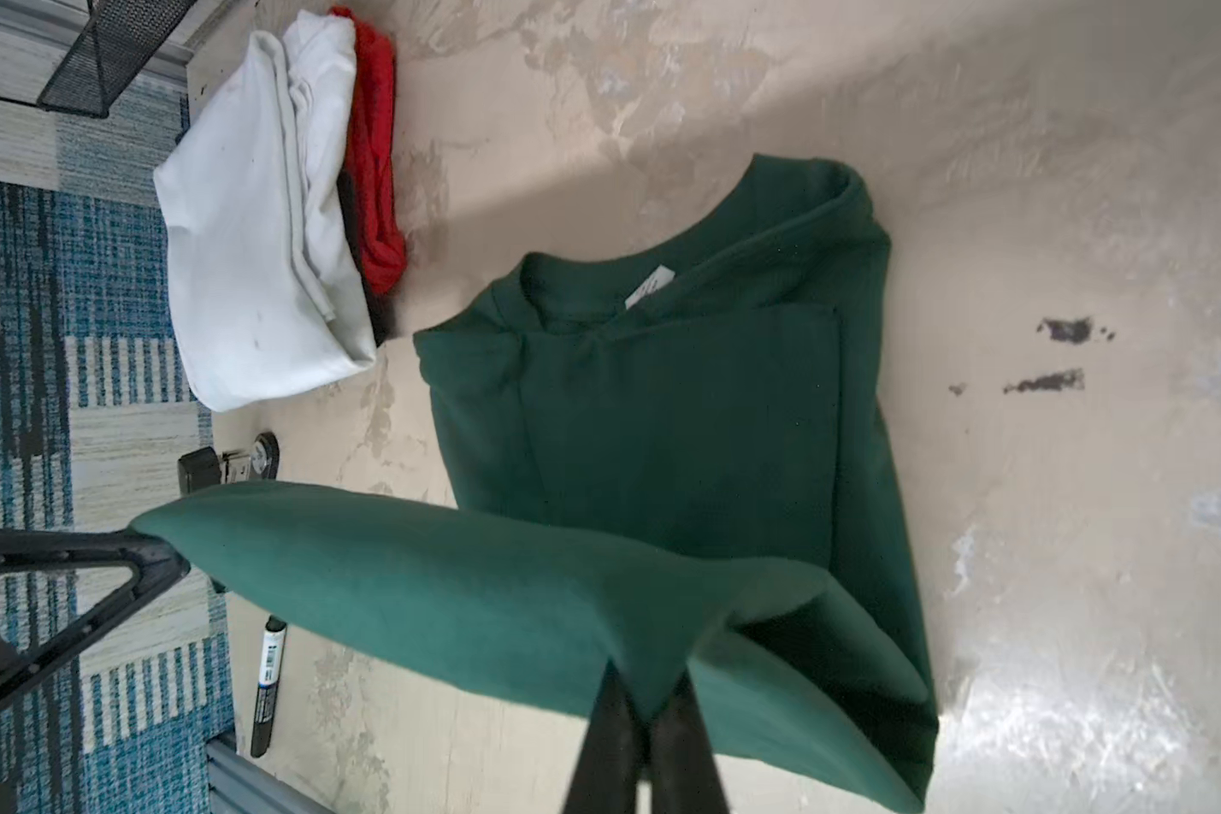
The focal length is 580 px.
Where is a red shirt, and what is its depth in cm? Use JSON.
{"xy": [371, 156], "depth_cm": 40.8}
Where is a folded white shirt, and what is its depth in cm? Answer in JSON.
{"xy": [253, 262], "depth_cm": 38.7}
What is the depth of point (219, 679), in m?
0.668
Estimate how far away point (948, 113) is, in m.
0.218
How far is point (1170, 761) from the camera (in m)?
0.186
